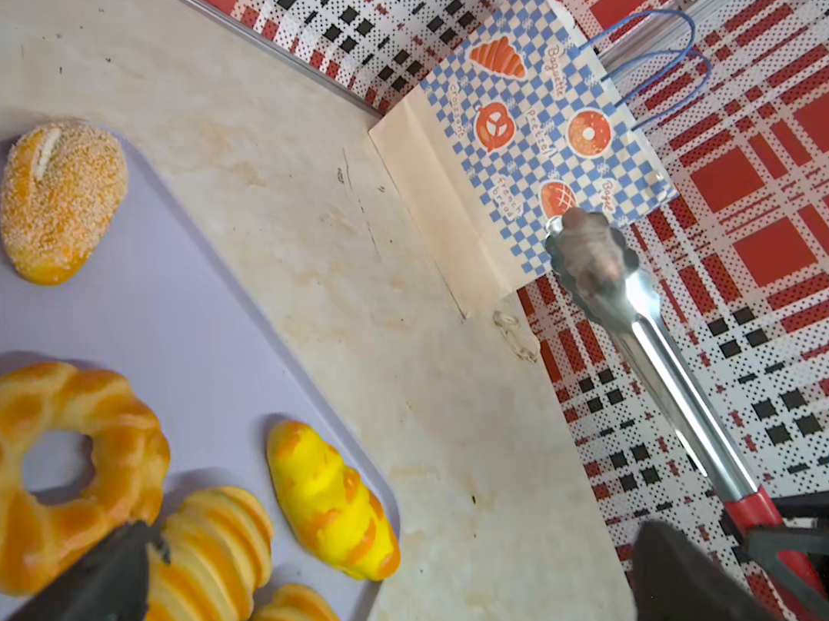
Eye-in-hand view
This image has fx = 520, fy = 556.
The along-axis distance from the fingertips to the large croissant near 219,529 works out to 13.0 cm.
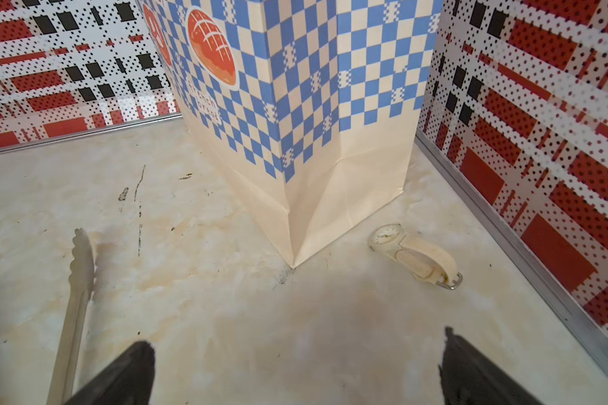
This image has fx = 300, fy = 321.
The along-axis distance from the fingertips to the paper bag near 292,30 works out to 11.5 cm.
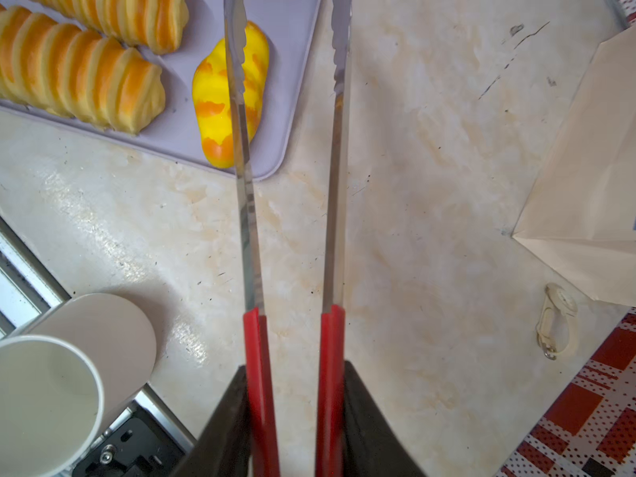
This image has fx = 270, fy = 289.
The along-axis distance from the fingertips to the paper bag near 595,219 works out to 16.6 cm.
